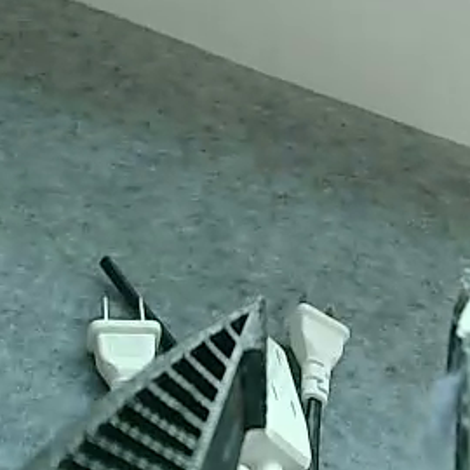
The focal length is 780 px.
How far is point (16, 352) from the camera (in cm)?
24.7
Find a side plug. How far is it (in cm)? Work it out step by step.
Location: (124, 349)
Edge pixels: (104, 379), (131, 321)
Span in the image = √((131 − 104)² + (379 − 321)²) = 64 px
Actual span ≈ 2.0 cm
Depth = focal length × actual span / span in the image = 780 × 2.0 / 64 = 24.4 cm
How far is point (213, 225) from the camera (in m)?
0.329
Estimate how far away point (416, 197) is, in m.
0.393
